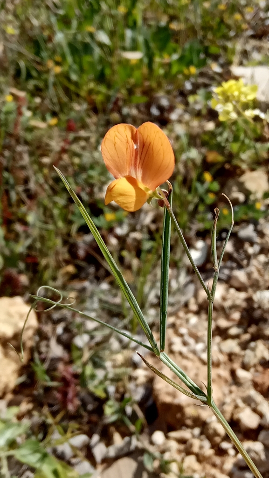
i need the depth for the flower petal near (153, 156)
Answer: roughly 9.0 cm
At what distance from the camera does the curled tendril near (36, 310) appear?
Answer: roughly 9.4 cm
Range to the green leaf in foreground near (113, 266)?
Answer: roughly 8.5 cm
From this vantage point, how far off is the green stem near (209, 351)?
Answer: roughly 8.4 cm
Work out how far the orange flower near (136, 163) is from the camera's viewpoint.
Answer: roughly 9.5 cm
